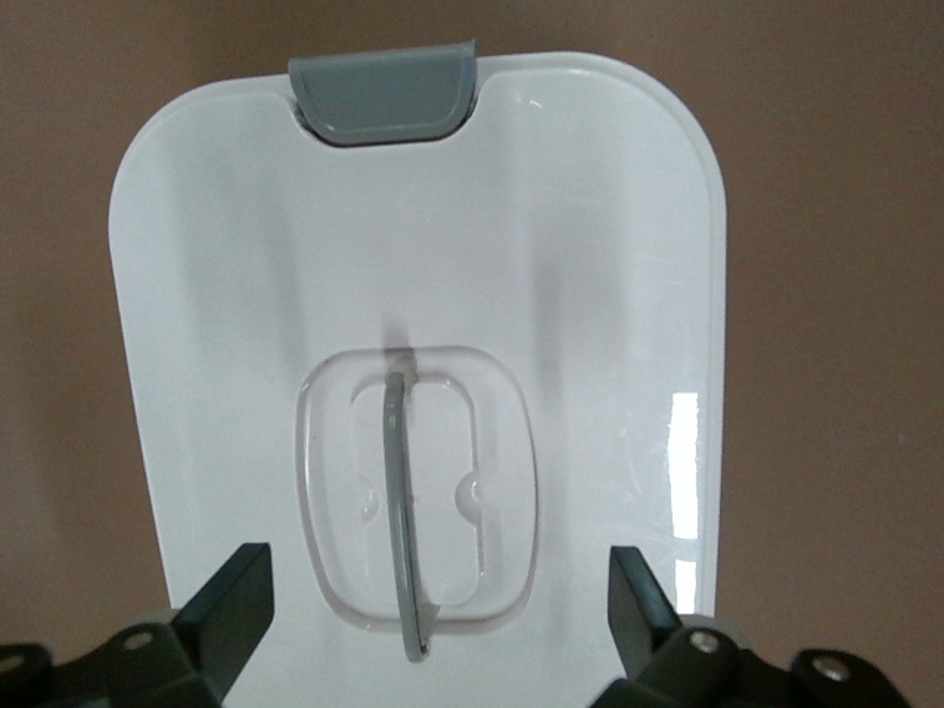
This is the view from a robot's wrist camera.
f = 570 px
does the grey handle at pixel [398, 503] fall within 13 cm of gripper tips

yes

